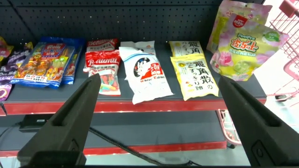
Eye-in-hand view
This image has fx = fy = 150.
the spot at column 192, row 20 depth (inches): 23
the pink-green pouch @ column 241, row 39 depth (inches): 18
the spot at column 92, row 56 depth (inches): 22
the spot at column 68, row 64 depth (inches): 21
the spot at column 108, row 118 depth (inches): 33
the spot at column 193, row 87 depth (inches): 20
